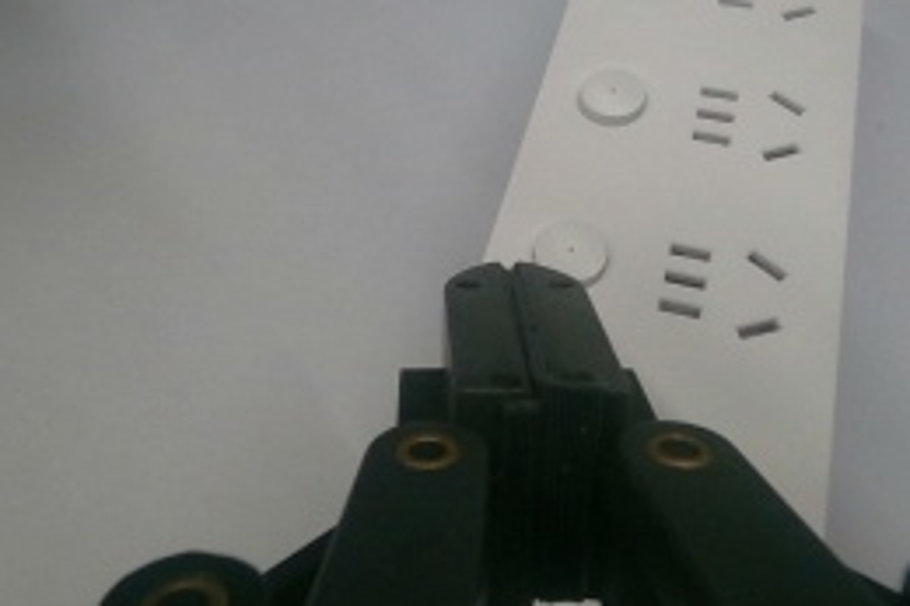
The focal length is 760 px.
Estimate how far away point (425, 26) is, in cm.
23.5
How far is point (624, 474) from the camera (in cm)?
6.5
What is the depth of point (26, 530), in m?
0.165
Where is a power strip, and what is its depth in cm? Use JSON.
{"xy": [677, 201], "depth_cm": 15.6}
